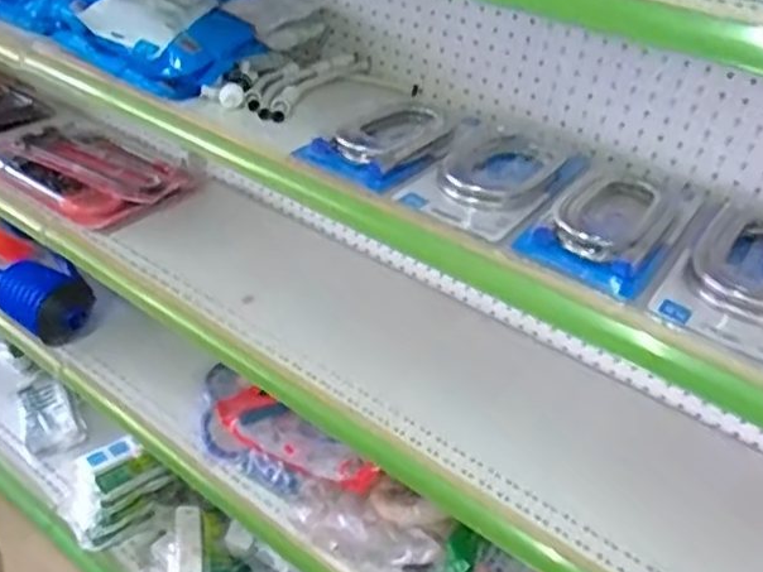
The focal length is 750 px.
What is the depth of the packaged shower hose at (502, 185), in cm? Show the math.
Endpoints: (394, 197), (587, 158)
Real span ≈ 24.5 cm
Apparent span = √((587 - 394)² + (197 - 158)²) = 197 px
Distance = focal length × real span / apparent span = 750 × 24.5 / 197 = 93.3 cm
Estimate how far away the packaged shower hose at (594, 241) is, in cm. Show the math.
Endpoints: (520, 230), (647, 287)
Real span ≈ 16.7 cm
Apparent span = √((647 - 520)² + (287 - 230)²) = 139 px
Distance = focal length × real span / apparent span = 750 × 16.7 / 139 = 90.1 cm
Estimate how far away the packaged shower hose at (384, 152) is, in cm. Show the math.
Endpoints: (292, 156), (474, 122)
Real span ≈ 24.6 cm
Apparent span = √((474 - 292)² + (156 - 122)²) = 185 px
Distance = focal length × real span / apparent span = 750 × 24.6 / 185 = 99.7 cm
